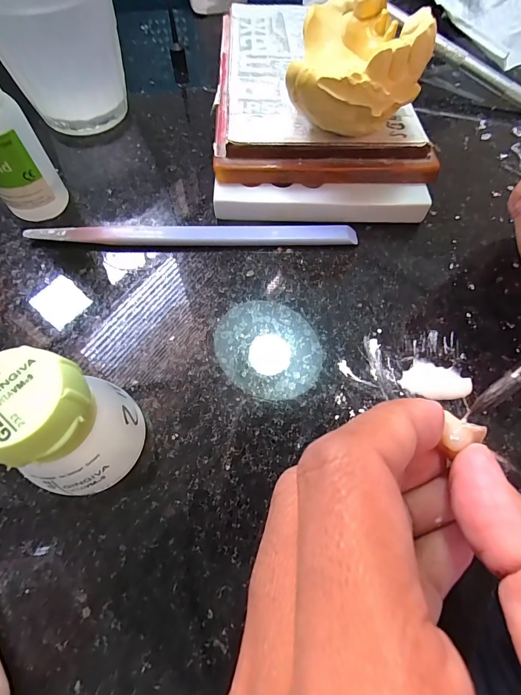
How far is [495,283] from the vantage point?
142mm

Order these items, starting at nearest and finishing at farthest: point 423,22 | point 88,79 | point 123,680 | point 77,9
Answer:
point 123,680
point 423,22
point 77,9
point 88,79

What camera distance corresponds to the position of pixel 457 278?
0.142 meters

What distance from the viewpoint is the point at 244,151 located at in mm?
143

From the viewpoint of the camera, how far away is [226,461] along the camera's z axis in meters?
0.107

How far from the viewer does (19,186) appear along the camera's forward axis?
13.5 centimetres

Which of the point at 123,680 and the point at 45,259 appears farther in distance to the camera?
the point at 45,259

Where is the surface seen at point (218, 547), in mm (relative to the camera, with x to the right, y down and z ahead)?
(-12, 57, 96)

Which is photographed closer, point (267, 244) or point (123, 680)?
point (123, 680)

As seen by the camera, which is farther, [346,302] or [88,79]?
[88,79]

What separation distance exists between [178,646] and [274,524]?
48 mm

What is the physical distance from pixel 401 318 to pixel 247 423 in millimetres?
73

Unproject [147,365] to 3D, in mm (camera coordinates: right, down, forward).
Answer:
(-41, 6, 122)

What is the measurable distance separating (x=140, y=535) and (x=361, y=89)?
0.154 metres

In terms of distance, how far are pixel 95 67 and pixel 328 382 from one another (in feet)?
0.597

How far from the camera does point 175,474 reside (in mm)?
105

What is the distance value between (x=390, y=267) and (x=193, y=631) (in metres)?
0.141

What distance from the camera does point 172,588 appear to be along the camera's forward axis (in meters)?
0.092

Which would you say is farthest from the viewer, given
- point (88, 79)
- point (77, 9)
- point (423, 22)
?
point (88, 79)

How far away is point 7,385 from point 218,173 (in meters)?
0.116

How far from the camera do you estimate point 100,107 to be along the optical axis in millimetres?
172

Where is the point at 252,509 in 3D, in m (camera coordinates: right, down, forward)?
(-0.002, 0.048, 0.101)

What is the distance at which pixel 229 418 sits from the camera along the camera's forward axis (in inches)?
4.48
